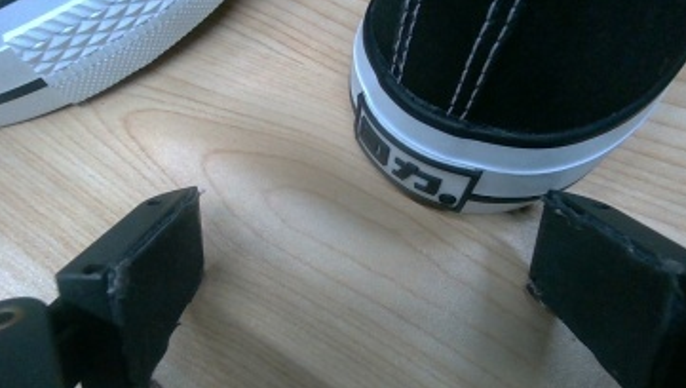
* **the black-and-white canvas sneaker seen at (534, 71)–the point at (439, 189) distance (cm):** 3.5
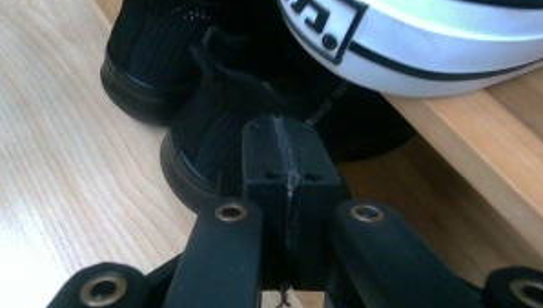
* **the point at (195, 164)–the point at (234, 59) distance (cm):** 6.5
